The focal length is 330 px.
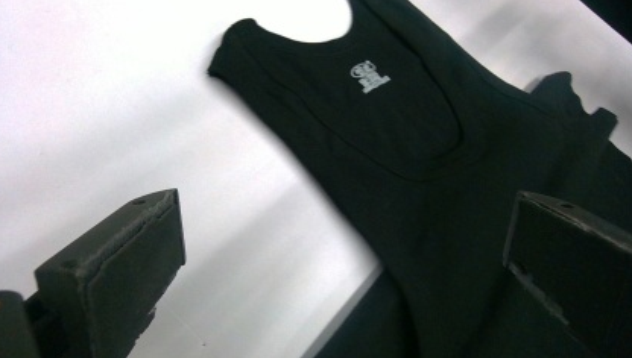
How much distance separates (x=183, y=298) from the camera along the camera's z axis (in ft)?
0.52

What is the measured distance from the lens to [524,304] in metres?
0.21

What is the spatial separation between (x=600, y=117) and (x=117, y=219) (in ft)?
1.39

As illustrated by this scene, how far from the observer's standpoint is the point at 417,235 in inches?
8.22

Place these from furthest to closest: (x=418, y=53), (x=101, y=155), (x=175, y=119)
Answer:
(x=418, y=53) > (x=175, y=119) > (x=101, y=155)

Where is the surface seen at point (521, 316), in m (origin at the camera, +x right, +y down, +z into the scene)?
(0.133, 0.089, 0.212)

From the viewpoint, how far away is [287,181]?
0.651 feet

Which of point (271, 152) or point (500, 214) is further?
point (500, 214)

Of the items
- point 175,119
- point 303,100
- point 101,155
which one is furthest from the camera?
point 303,100

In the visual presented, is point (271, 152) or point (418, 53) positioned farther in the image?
point (418, 53)

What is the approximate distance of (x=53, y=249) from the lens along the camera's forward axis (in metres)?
0.15

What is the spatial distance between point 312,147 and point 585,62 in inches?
14.64

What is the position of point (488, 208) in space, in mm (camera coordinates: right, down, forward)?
(124, 21, 236)

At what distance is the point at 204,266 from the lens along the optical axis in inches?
6.52

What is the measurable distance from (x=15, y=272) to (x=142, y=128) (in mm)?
87

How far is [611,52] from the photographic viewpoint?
1.329ft

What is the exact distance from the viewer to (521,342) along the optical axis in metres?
0.21

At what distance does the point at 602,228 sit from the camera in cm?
6.9

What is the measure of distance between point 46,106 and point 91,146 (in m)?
0.03

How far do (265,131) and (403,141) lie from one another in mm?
99

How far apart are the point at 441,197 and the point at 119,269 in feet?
0.68

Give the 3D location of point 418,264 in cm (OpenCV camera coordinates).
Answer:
(6.3, 5.2, 20.1)

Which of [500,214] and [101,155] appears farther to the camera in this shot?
[500,214]
